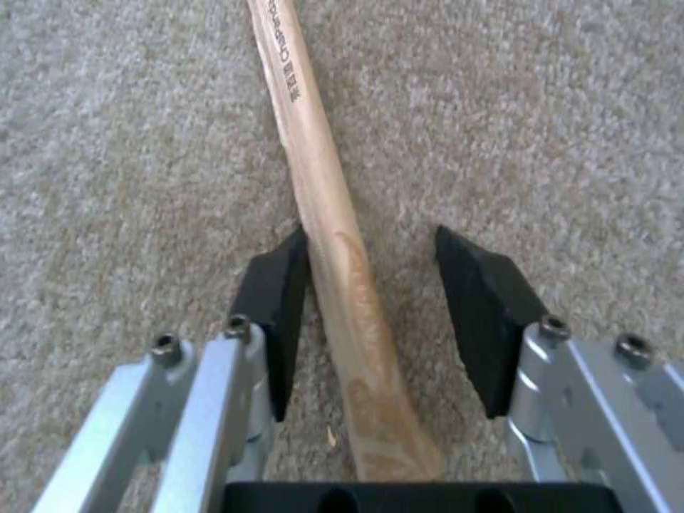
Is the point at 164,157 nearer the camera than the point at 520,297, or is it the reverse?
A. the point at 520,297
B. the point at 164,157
A
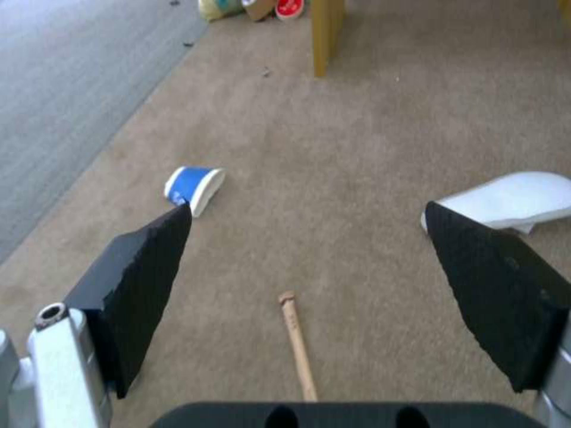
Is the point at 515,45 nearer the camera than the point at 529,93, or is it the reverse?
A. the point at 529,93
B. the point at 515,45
A
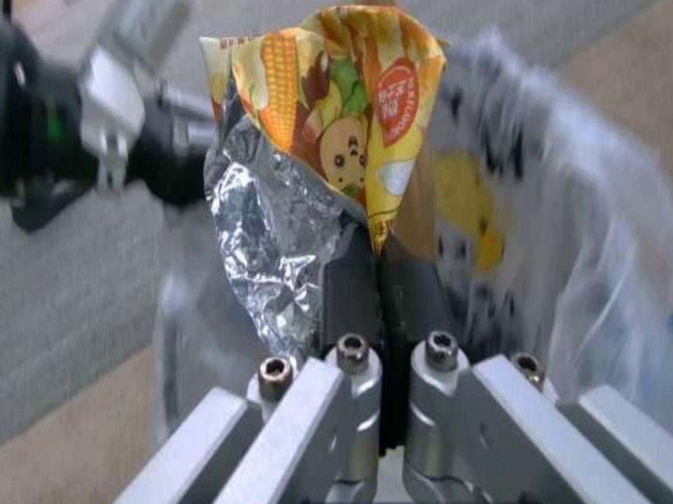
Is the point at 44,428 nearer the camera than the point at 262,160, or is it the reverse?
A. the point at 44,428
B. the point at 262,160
B
